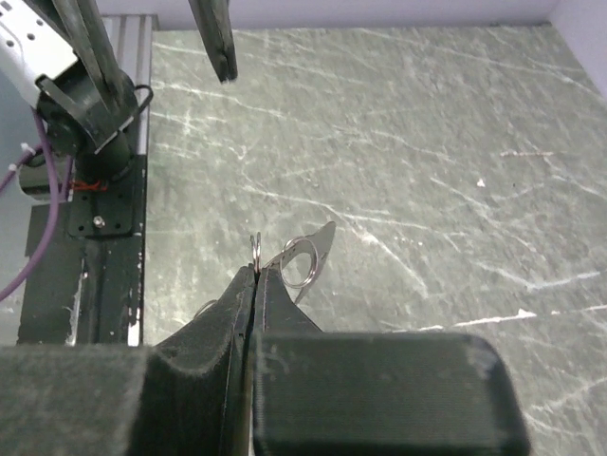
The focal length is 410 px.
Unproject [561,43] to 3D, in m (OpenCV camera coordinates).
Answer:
(0.449, -0.322, 0.740)

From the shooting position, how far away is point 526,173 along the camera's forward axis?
0.58 meters

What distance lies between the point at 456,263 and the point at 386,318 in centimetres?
11.6

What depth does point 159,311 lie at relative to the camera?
1.387 ft

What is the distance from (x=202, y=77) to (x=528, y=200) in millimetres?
482

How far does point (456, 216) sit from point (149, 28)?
536 mm

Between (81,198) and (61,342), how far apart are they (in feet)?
0.54

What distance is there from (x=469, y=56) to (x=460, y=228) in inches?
13.27

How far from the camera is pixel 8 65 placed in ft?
1.15

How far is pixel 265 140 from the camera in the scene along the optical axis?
551mm

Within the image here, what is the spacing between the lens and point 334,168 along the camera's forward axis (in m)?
0.54

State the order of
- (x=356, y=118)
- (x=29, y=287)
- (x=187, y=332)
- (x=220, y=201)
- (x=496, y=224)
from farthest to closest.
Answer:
(x=356, y=118) → (x=496, y=224) → (x=220, y=201) → (x=29, y=287) → (x=187, y=332)

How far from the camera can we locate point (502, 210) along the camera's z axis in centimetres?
54.5

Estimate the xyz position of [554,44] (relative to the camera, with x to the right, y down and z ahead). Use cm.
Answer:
(43.4, -31.9, 73.5)

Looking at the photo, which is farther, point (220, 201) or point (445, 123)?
point (445, 123)

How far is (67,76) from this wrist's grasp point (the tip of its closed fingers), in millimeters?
337

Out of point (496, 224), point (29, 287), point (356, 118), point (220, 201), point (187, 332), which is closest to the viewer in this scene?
point (187, 332)

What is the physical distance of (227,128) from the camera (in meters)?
0.55

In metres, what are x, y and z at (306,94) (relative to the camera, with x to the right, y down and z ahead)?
(0.004, -0.194, 0.600)

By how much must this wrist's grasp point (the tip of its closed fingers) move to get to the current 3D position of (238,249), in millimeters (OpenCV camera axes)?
(-59, 6, 320)

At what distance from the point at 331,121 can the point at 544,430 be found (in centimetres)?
43.4

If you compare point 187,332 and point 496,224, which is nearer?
point 187,332

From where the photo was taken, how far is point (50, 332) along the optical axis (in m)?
0.39

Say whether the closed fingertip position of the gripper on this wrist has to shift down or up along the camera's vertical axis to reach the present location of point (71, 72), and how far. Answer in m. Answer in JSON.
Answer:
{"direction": "up", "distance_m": 0.162}

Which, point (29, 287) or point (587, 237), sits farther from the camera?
point (587, 237)

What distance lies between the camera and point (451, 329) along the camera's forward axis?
457 mm

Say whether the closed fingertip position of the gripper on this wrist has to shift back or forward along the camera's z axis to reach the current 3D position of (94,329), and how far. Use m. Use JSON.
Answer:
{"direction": "forward", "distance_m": 0.252}
